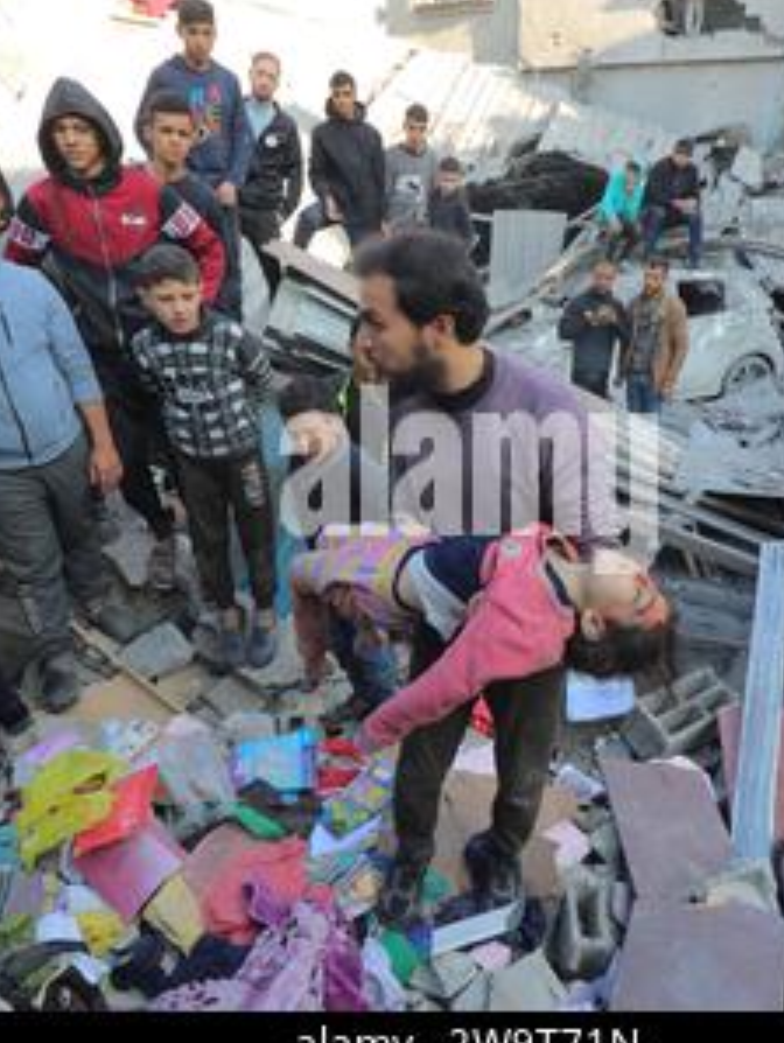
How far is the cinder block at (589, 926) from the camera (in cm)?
236.9
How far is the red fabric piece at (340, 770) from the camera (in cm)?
307.8
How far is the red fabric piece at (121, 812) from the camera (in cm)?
259.8
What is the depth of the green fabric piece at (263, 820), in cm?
278.5
